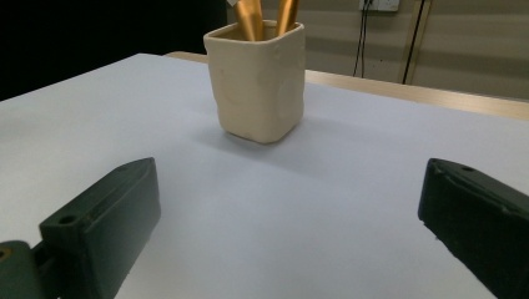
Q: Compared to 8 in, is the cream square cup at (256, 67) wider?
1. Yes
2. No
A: 2
